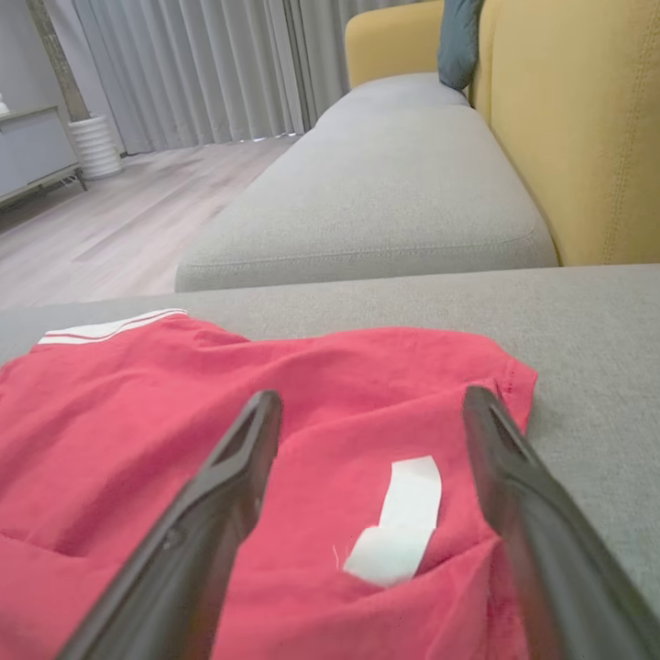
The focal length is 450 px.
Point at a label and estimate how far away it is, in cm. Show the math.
Position in the image: (402, 513)
Edges: (373, 583), (433, 458)
Apparent size = √((433 − 373)² + (583 − 458)²) = 139 px
Physical size ≈ 6.1 cm
Depth = focal length × physical size / apparent size = 450 × 6.1 / 139 = 19.7 cm
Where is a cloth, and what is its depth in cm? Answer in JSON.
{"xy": [145, 413], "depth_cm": 28.4}
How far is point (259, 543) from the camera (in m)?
0.20
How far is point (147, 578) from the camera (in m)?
0.06
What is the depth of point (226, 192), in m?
2.33
